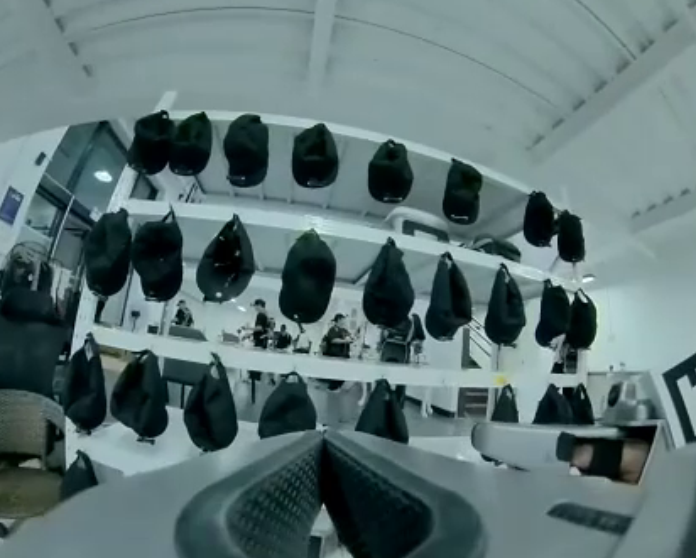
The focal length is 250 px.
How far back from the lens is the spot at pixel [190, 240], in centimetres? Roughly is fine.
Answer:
The distance between the lens and the spot at pixel [190, 240] is 81 centimetres.
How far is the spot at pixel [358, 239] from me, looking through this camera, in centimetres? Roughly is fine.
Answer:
Seen from the camera, the spot at pixel [358, 239] lies at a depth of 79 centimetres.
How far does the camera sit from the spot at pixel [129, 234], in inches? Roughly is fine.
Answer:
The camera is separated from the spot at pixel [129, 234] by 23 inches.
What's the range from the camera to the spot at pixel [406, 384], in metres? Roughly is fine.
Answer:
The spot at pixel [406, 384] appears at a camera distance of 0.71 metres.
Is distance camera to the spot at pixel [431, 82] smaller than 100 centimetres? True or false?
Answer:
false
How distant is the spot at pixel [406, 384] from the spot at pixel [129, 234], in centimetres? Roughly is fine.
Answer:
The distance of the spot at pixel [129, 234] from the spot at pixel [406, 384] is about 93 centimetres.
